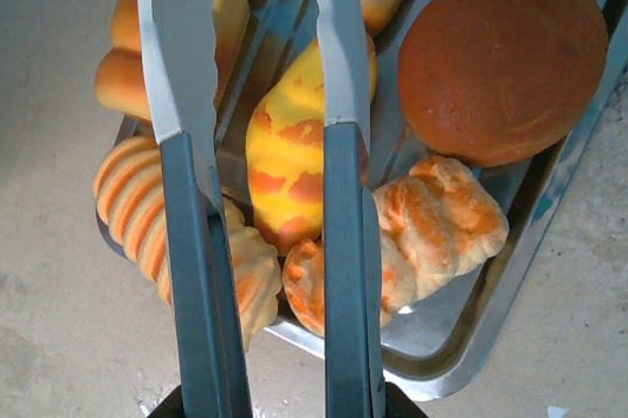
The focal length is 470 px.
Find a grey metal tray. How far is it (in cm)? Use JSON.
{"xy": [438, 343], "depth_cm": 25.7}
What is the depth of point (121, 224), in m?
0.267
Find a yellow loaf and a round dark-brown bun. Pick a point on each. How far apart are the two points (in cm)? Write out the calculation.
Yellow loaf: at (285, 128), depth ≈ 23.6 cm
Round dark-brown bun: at (500, 67), depth ≈ 20.1 cm
Offset in the image plane ≈ 9.5 cm
Depth offset = 23.6 - 20.1 = 3.5 cm
Total distance = √(offset in the image plane² + depth offset²) = √(9.5² + 3.5²) = 10.1 cm
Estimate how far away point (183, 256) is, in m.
0.086
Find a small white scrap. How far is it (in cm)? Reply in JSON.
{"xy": [556, 413], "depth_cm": 24.0}
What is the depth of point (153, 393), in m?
0.312
